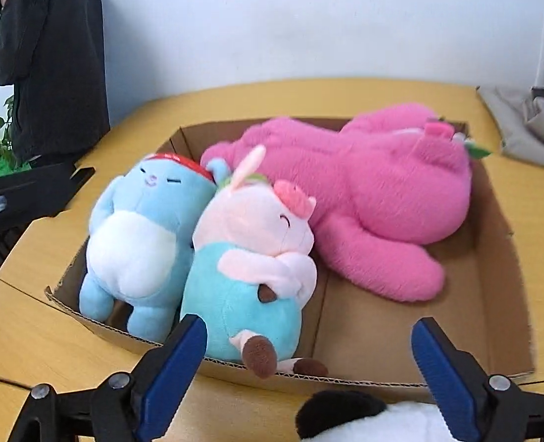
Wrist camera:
Need the farther of the open cardboard box near (499,287) and the blue bear near (137,237) from the camera.
=> blue bear
From this vantage point, how far off is the big pink bear near (370,198) (cm)? Just the number.
=> 27.8
How far off is the small pig near (251,258) from whoever took this picture (cm)? Just the number.
=> 21.8
I need to know which is nearer the camera, the spot at (331,142) or the spot at (438,362).
=> spot at (438,362)
in the picture how much farther away the spot at (487,120) is than the spot at (321,122)
I need it in cm. Just the number.
=> 10.6
